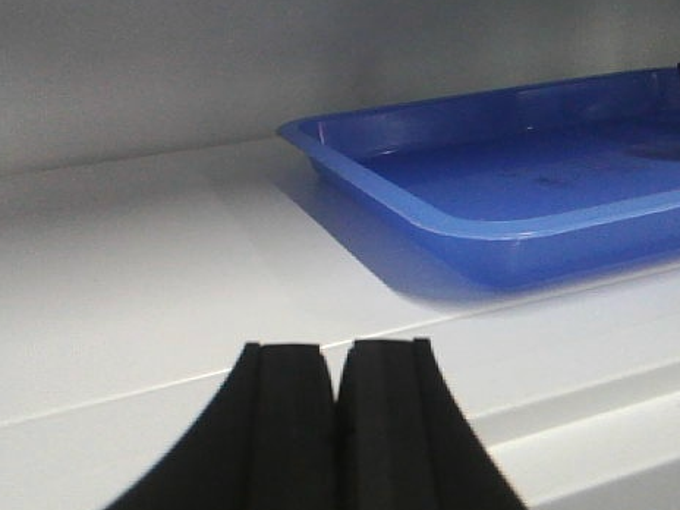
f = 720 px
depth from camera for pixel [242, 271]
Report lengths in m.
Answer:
0.322 meters
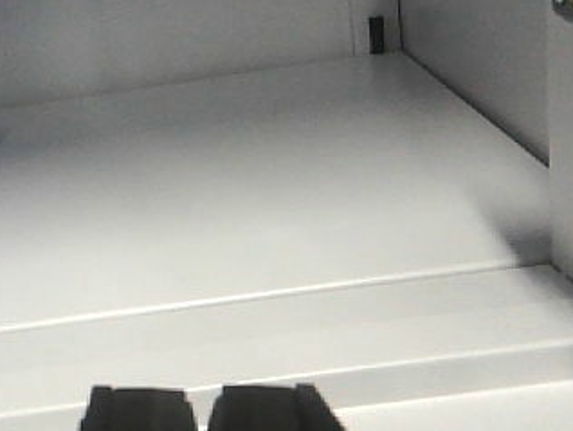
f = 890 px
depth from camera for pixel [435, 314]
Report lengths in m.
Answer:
0.247 meters
